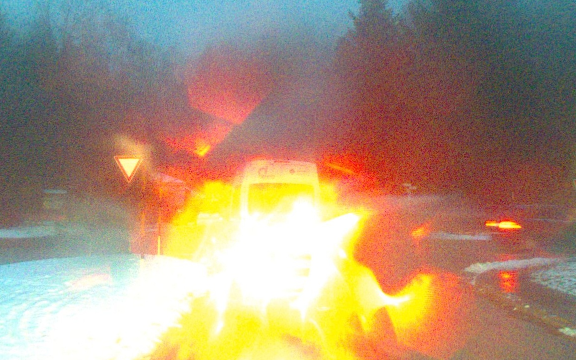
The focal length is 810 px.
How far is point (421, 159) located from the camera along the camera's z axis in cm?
5757

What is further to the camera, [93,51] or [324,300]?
[93,51]

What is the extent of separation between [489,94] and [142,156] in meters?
38.6

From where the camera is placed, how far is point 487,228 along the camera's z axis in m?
31.0

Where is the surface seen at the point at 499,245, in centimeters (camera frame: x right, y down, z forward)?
(818, 242, 3090)

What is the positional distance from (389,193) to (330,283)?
165 ft

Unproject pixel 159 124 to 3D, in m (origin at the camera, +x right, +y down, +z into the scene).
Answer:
(-3.71, -1.53, 23.52)

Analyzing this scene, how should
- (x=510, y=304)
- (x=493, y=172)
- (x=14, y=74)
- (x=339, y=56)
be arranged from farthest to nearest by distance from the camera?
1. (x=339, y=56)
2. (x=493, y=172)
3. (x=14, y=74)
4. (x=510, y=304)

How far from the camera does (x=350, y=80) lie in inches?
2412

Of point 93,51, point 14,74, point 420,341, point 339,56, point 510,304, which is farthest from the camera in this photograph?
point 339,56

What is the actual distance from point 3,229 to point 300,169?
90.2 ft

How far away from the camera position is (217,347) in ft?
30.7

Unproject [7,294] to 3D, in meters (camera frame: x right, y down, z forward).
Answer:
(-4.32, 1.69, 12.43)

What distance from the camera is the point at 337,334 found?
1058cm

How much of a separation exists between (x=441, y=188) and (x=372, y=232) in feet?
34.2

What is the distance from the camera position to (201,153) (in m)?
23.7

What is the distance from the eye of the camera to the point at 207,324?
1108cm

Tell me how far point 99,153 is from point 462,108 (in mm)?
38625

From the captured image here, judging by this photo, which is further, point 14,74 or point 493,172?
point 493,172

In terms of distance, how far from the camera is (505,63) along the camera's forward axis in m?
56.0

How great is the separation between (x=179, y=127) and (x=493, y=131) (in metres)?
38.9

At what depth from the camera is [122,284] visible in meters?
14.4
